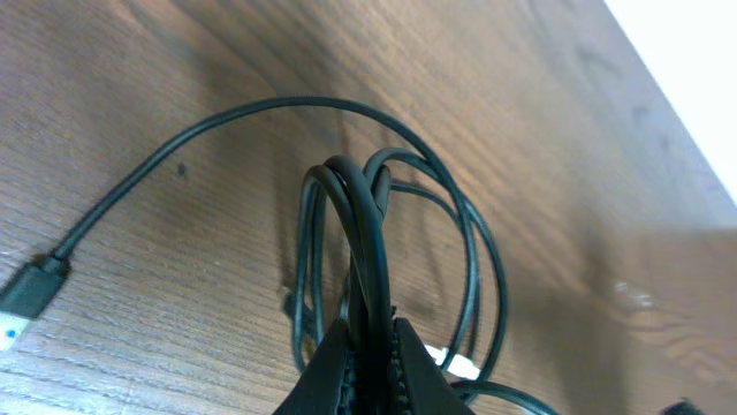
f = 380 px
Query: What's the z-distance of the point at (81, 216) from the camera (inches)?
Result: The camera is 5.9 in from the point at (81, 216).
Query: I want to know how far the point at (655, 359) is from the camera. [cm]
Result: The depth is 45.9 cm.
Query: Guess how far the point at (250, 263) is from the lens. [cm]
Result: Looks like 18.8 cm.
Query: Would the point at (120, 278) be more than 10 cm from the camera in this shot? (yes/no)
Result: Yes
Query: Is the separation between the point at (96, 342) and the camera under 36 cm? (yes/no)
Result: Yes
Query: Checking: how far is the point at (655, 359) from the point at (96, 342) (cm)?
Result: Somewhere around 57.4 cm.
